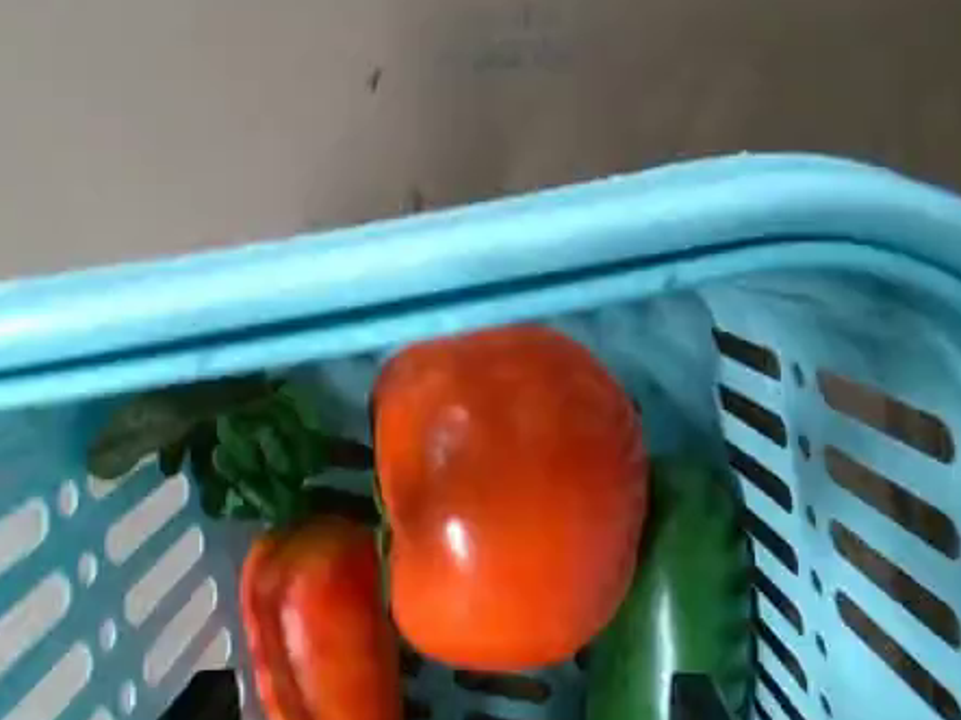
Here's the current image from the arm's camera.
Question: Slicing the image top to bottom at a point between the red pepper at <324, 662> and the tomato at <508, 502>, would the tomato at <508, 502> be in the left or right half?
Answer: right

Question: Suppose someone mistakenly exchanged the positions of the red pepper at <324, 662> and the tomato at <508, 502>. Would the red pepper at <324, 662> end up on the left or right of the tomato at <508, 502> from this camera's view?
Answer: right

